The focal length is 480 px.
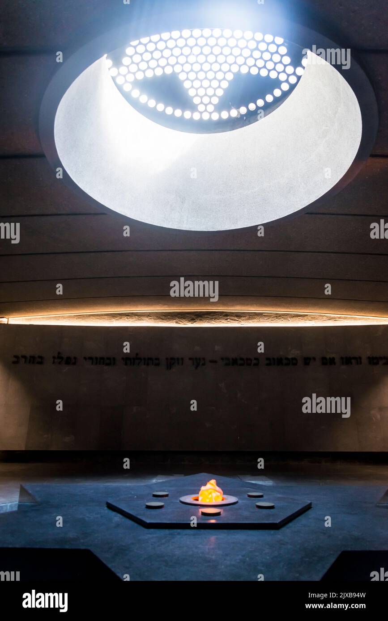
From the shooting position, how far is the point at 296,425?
12531 mm

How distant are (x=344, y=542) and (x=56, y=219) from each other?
7398 millimetres

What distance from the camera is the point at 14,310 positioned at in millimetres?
13977

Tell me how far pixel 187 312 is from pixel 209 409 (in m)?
3.30

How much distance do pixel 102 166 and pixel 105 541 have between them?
6.11 metres

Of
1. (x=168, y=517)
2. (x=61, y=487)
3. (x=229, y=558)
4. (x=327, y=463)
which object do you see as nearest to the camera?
(x=229, y=558)

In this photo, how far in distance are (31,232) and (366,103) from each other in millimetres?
6582

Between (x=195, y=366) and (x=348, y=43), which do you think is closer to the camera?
(x=348, y=43)

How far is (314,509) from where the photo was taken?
5234 mm

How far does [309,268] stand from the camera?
37.2ft

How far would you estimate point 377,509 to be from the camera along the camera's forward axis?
5238mm

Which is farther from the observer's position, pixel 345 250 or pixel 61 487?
pixel 345 250

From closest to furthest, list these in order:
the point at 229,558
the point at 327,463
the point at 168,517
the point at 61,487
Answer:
1. the point at 229,558
2. the point at 168,517
3. the point at 61,487
4. the point at 327,463

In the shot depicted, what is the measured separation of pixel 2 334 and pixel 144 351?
3.94 meters

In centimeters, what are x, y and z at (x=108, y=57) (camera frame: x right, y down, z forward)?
(-122, -360, 682)

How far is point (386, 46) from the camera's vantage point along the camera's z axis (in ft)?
17.1

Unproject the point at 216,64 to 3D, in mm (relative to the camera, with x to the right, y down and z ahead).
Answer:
(316, -3491, 6773)

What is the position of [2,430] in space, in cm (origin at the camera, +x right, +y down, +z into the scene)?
(-491, 310, 1230)

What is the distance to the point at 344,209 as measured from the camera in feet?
28.5

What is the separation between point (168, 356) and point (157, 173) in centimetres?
566

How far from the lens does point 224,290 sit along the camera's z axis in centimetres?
1273

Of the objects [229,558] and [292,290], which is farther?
[292,290]

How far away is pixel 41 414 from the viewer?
12.5 metres
